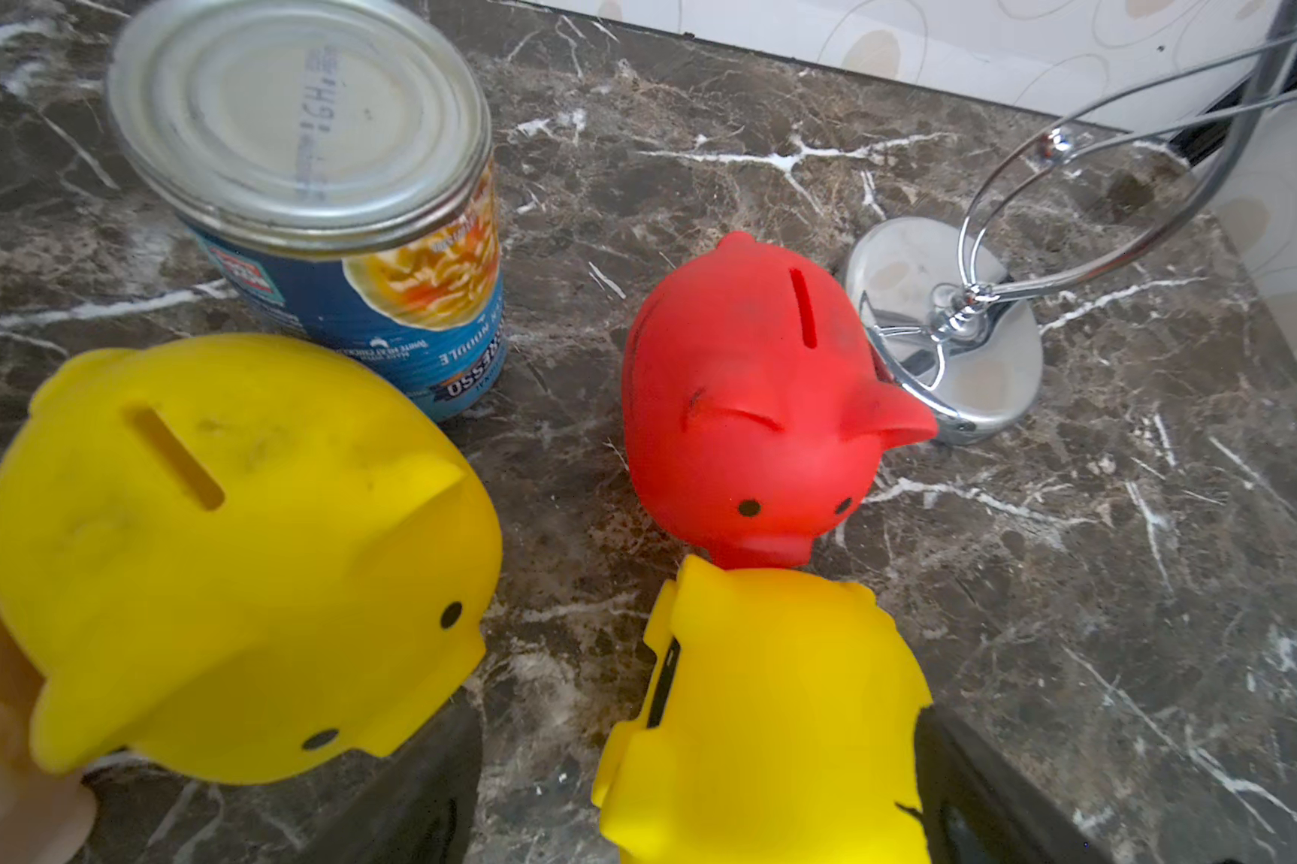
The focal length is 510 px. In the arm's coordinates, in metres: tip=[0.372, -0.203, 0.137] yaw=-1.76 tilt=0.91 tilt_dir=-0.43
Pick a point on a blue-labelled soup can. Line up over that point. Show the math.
Blue-labelled soup can: pixel (303, 117)
Going straight down, the gripper lands at: (639, 716)
Offset right in the picture ≈ -0.102 m
Offset up in the picture ≈ 0.135 m
Picture right, in the arm's axes = (cos(yaw), sin(yaw)) = (cos(-1.76), sin(-1.76)) = (-0.188, -0.982)
Picture up, in the arm's axes = (-sin(yaw), cos(yaw)) = (0.982, -0.188)
Move = offset right × picture right + offset up × picture up = -0.102 × (-0.188, -0.982) + 0.135 × (0.982, -0.188) = (0.152, 0.075) m
Goal = tip + move = (0.372, -0.203) + (0.152, 0.075) = (0.524, -0.128) m
Length of the move = √(0.152² + 0.075²) = 0.169 m
Lined up before the move (within 0.02 m)? 0.169 ≥ 0.02, so no
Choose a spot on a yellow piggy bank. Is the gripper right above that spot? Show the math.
Yellow piggy bank: pixel (243, 530)
Going straight down, the gripper lands at: (639, 716)
Offset right in the picture ≈ -0.091 m
Offset up in the picture ≈ 0.036 m
Picture right, in the arm's axes = (cos(yaw), sin(yaw)) = (cos(-1.76), sin(-1.76)) = (-0.188, -0.982)
Picture up, in the arm's axes = (-sin(yaw), cos(yaw)) = (0.982, -0.188)
Move = offset right × picture right + offset up × picture up = -0.091 × (-0.188, -0.982) + 0.036 × (0.982, -0.188) = (0.052, 0.083) m
Goal = tip + move = (0.372, -0.203) + (0.052, 0.083) = (0.424, -0.120) m
Length of the move = √(0.052² + 0.083²) = 0.098 m
Lined up (within 0.02 m)? 0.098 ≥ 0.02, so no
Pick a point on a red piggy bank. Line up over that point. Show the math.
Red piggy bank: pixel (763, 415)
Going straight down, the gripper lands at: (639, 716)
Offset right in the picture ≈ 0.026 m
Offset up in the picture ≈ 0.075 m
Picture right, in the arm's axes = (cos(yaw), sin(yaw)) = (cos(-1.76), sin(-1.76)) = (-0.188, -0.982)
Picture up, in the arm's axes = (-sin(yaw), cos(yaw)) = (0.982, -0.188)
Move = offset right × picture right + offset up × picture up = 0.026 × (-0.188, -0.982) + 0.075 × (0.982, -0.188) = (0.069, -0.040) m
Goal = tip + move = (0.372, -0.203) + (0.069, -0.040) = (0.441, -0.243) m
Length of the move = √(0.069² + (-0.040)²) = 0.080 m
Lined up before the move (within 0.02 m)? 0.080 ≥ 0.02, so no
